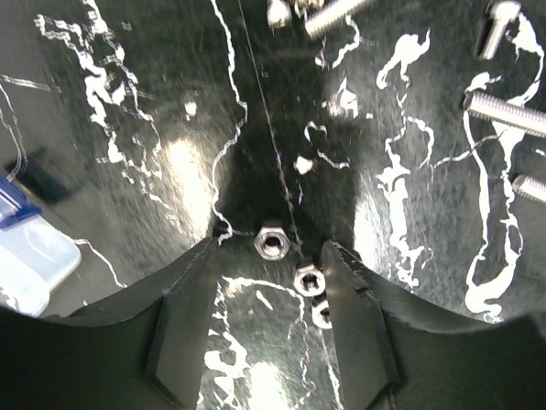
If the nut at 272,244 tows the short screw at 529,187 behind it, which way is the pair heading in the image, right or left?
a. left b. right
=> a. left
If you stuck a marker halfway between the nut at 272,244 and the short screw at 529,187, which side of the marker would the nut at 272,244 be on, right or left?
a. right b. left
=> b. left
